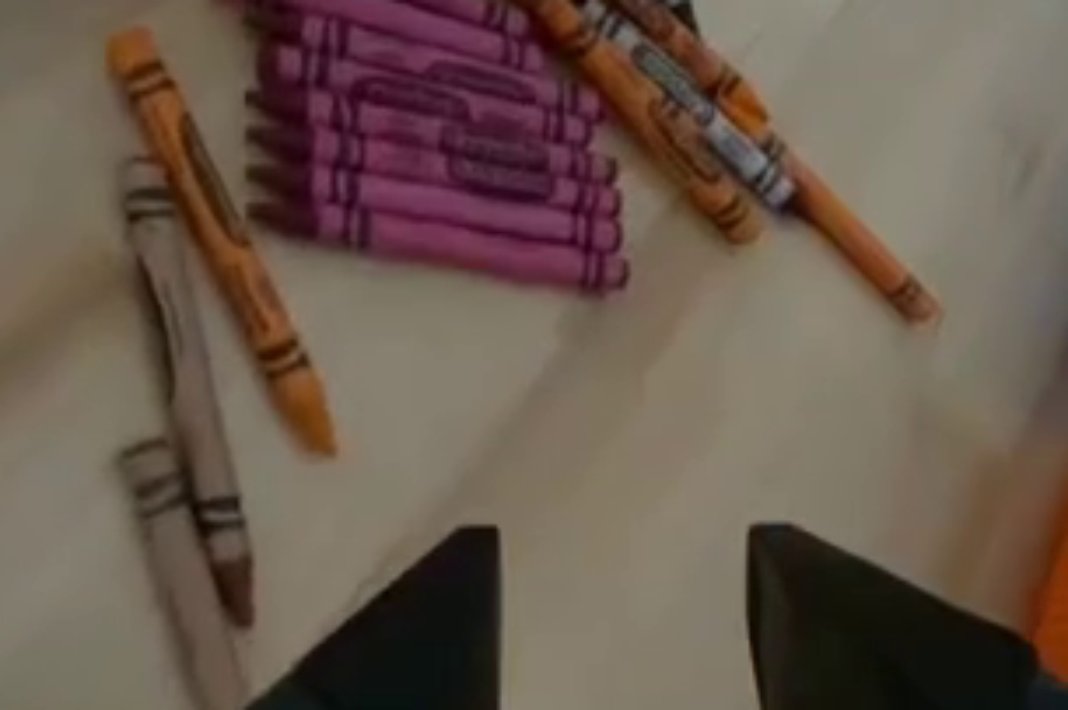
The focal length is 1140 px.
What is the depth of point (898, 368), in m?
0.333
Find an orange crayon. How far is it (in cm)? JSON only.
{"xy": [660, 124], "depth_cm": 29.3}
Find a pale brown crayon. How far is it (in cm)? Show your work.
Position in the image: (148, 201)
Edge pixels: (137, 157), (242, 625)
Apparent size = √((242 − 137)² + (625 − 157)²) = 480 px
Actual size ≈ 9.2 cm
Distance from the camera = focal length × actual size ÷ apparent size = 1140 × 9.2 ÷ 480 = 21.9 cm
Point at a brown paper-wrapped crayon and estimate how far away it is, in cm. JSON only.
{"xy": [148, 463], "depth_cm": 20.8}
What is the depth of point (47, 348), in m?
0.206
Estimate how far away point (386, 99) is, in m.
0.251
